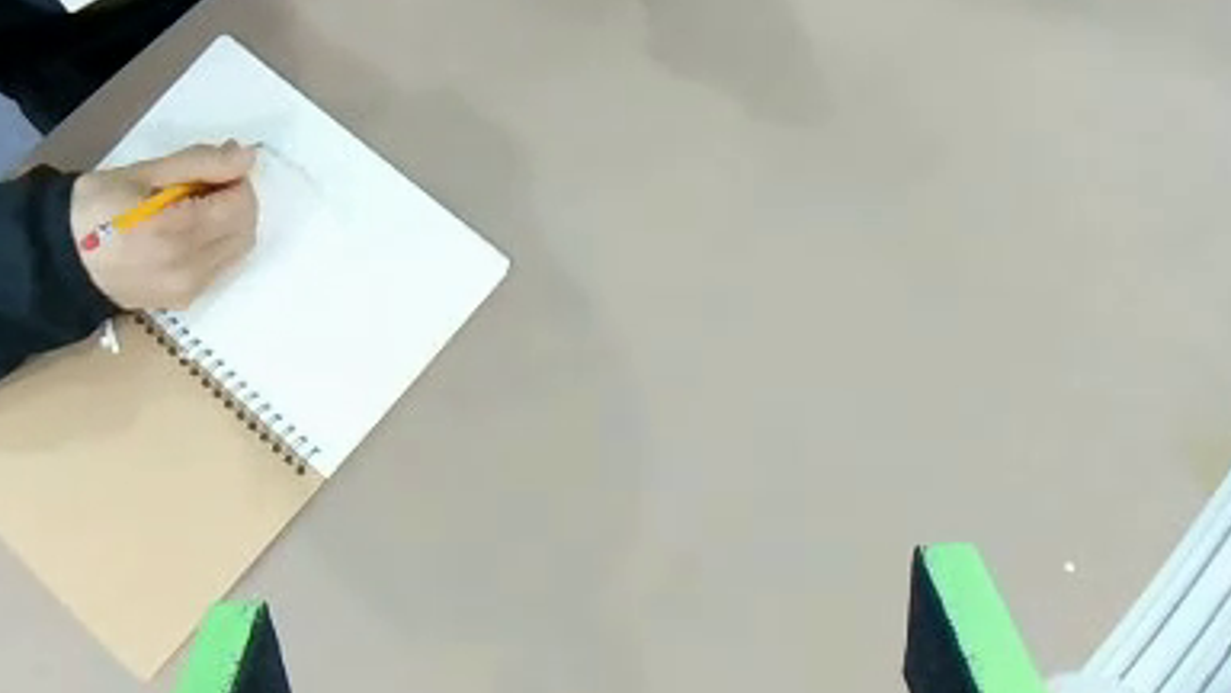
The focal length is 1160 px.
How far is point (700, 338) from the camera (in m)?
0.574
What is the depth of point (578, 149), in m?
0.603
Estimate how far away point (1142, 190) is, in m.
0.587
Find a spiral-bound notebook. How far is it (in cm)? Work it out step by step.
Location: (136, 473)
Edge pixels: (13, 547), (368, 150)
Size in pixels = √((368 - 13)² + (547 - 150)²) = 533 px
Real size ≈ 28.1 cm
Depth = focal length · real size / size in pixels = 1160 · 28.1 / 533 = 61.2 cm
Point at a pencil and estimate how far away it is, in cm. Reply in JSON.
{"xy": [165, 200], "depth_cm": 52.7}
